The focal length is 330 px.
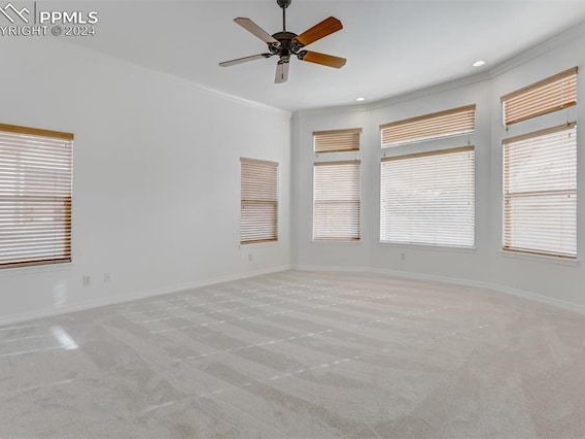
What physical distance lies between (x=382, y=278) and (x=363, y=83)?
323cm

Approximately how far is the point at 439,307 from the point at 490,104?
3.14 m

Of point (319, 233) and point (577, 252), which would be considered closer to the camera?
point (577, 252)

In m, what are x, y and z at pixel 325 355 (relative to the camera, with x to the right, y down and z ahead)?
(0.28, 1.11, 2.68)

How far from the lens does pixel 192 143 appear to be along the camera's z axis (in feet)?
16.8

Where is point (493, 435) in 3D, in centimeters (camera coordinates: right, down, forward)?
(104, 112, 168)

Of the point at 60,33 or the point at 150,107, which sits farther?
the point at 150,107

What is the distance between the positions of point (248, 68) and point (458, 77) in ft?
10.5

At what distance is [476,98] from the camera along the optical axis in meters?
4.98

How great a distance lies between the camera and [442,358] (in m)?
2.59

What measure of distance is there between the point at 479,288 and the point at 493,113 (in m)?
2.60

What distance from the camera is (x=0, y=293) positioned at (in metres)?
3.46

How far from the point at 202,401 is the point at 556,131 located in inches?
186

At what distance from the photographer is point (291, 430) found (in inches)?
69.1

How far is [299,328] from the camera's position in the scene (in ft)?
10.9

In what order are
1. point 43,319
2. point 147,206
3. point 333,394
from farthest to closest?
point 147,206 > point 43,319 > point 333,394

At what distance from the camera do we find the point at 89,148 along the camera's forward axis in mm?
4041

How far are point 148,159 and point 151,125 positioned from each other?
0.48 m

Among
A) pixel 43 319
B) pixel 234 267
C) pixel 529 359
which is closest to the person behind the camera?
pixel 529 359

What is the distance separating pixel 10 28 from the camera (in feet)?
11.4

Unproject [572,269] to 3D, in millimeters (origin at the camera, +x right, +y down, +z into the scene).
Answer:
(3258, 582, 3758)

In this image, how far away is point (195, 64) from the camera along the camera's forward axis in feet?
14.5

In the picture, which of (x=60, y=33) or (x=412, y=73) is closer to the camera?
(x=60, y=33)
